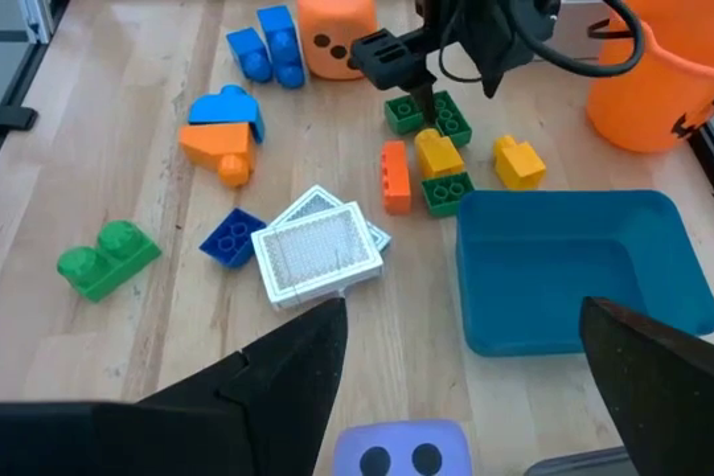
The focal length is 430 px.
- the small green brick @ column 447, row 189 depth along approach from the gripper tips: 30.6 cm
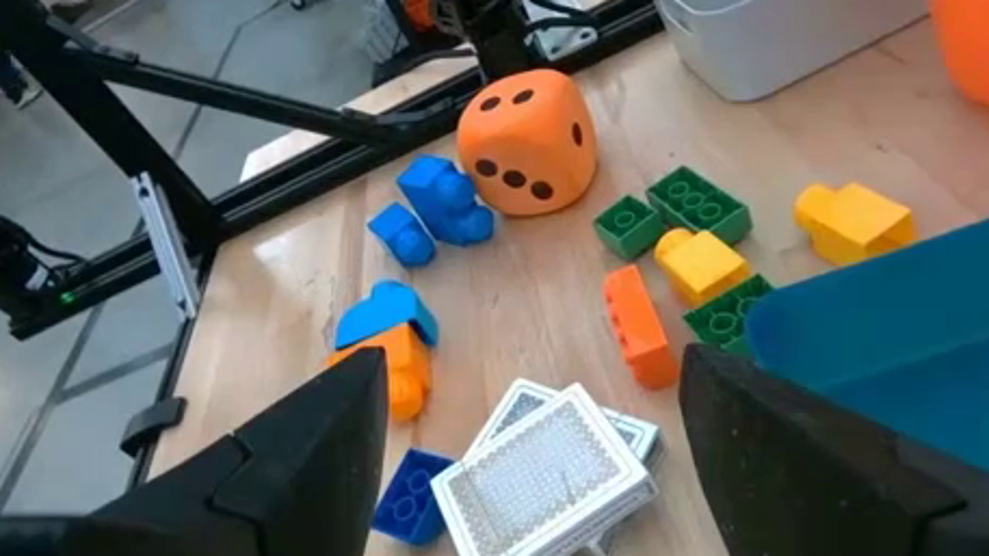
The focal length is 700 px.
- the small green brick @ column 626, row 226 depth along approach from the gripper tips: 32.3 cm
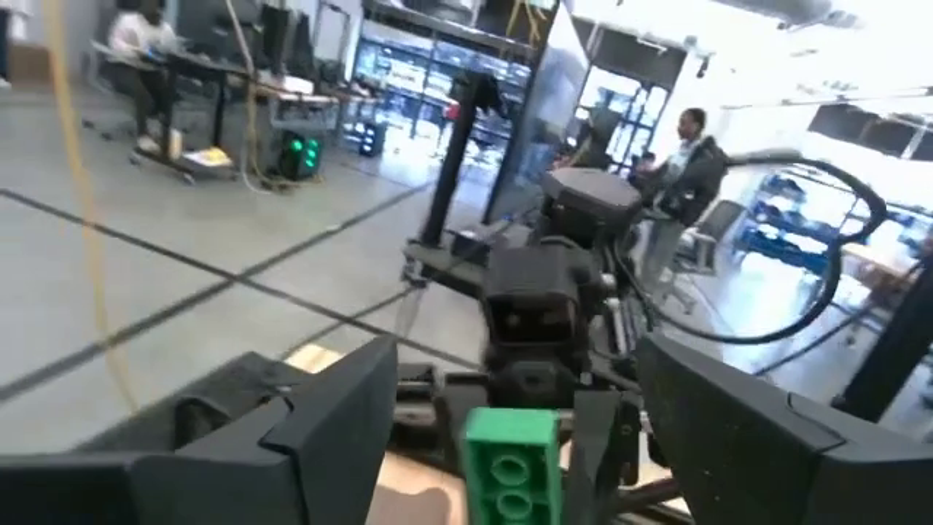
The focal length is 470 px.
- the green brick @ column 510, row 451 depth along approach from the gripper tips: 4.6 cm
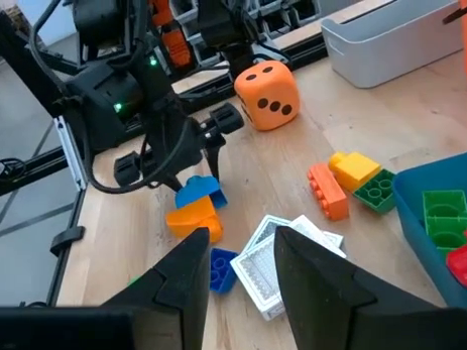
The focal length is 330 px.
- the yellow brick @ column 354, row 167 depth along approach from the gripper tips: 24.9 cm
